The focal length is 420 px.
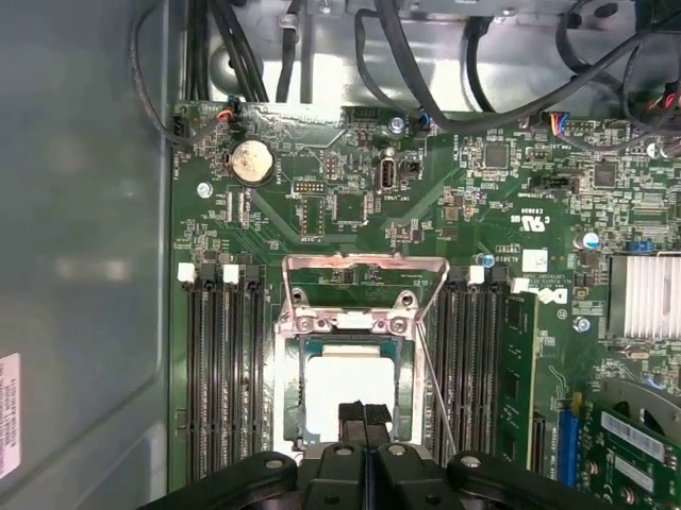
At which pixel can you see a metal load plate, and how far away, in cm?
[362, 260], 21.2 cm

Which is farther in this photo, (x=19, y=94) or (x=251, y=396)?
(x=251, y=396)

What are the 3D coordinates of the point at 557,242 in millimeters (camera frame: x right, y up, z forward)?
(113, 9, 217)

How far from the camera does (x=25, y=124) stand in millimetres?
107

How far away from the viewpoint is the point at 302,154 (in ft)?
0.691

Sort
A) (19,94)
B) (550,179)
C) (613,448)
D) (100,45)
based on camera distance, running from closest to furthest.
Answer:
(19,94) < (100,45) < (613,448) < (550,179)

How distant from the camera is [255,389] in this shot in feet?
0.694

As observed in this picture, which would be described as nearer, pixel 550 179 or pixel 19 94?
pixel 19 94

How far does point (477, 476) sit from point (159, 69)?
20.6 cm

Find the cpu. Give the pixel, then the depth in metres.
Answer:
(343, 385), 0.206 metres

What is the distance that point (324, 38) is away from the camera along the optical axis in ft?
0.731

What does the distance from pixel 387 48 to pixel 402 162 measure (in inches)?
2.60

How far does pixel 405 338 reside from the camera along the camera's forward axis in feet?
0.701

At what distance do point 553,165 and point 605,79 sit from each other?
0.157ft

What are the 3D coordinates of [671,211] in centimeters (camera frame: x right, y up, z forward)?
(17.5, 2.6, 21.9)

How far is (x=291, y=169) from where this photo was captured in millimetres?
210

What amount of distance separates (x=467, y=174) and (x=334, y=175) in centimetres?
6.8

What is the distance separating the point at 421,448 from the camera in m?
0.117

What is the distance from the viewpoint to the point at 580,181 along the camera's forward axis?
0.216 m

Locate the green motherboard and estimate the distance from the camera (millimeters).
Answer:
(318, 217), 212 millimeters
